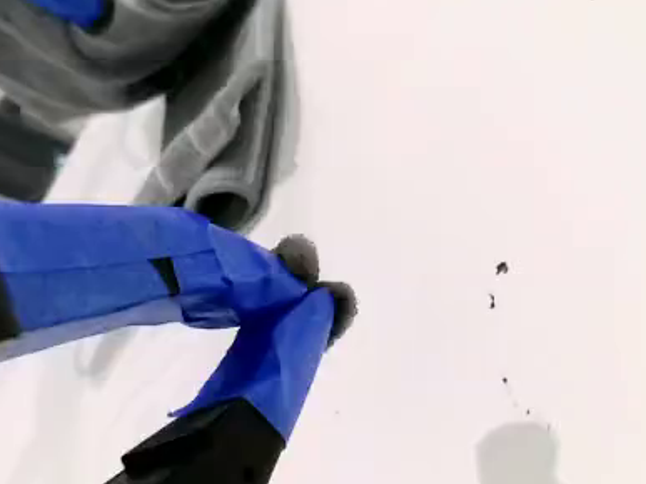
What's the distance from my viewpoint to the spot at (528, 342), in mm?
Approximately 149 mm.
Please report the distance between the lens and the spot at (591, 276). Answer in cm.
Approximately 14.2 cm.
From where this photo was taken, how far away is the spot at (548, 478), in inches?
Approximately 5.3 in.
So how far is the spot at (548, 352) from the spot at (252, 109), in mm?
Approximately 183 mm.
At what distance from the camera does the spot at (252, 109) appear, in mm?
Approximately 296 mm.
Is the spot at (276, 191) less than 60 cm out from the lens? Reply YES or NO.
YES.
